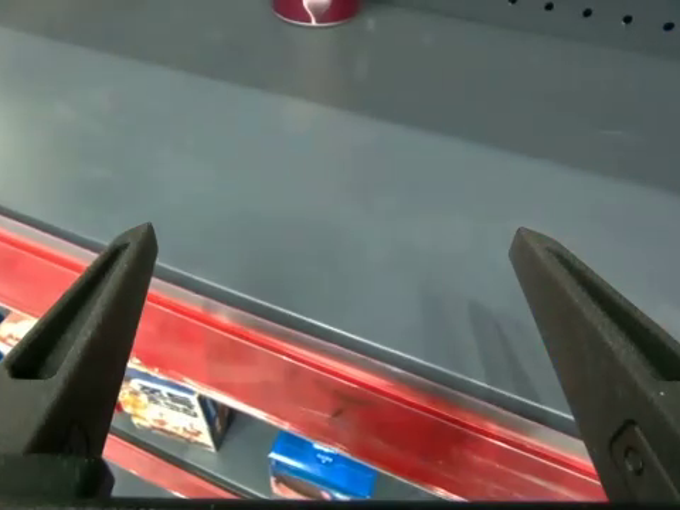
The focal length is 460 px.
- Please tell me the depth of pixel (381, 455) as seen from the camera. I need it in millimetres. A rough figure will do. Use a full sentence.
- From where the picture was taken, pixel (381, 455) is about 168 mm away.
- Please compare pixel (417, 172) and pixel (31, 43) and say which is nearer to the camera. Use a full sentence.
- In the comparison between pixel (417, 172) and pixel (31, 43), the closer to the camera is pixel (417, 172).
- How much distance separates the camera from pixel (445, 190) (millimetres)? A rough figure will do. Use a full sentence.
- From the lens, pixel (445, 190) is about 206 mm away.
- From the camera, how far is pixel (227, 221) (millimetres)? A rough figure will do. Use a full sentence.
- The distance from the camera to pixel (227, 221) comes out to 187 mm.
